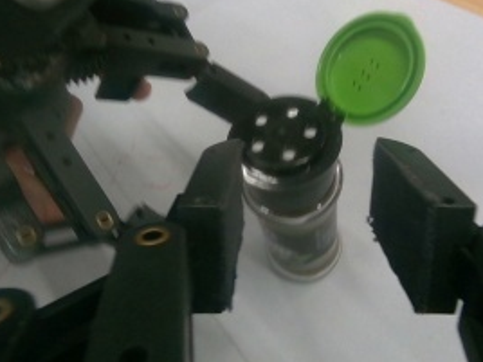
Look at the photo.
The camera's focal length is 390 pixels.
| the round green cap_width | 38 millimetres. |
